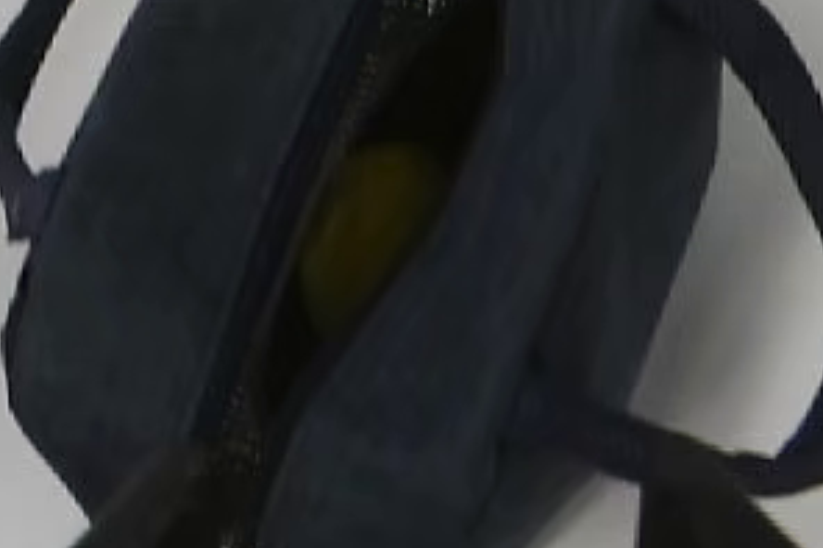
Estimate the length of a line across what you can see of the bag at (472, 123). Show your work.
Actual span ~ 18.7 cm
Edge pixels: (20, 275), (774, 23)
Span in pixels = sqrt((774 - 20)**2 + (275 - 23)**2) = 795 px
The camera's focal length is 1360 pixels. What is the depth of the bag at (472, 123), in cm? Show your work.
Distance from the camera = focal length * actual span / span in pixels = 1360 * 18.7 / 795 = 32.0 cm
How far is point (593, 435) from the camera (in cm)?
31.1
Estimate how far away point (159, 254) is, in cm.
30.6
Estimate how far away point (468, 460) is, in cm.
29.6
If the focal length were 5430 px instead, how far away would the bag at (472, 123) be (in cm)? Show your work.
Distance from the camera = focal length * actual span / span in pixels = 5430 * 18.7 / 795 = 127.7 cm
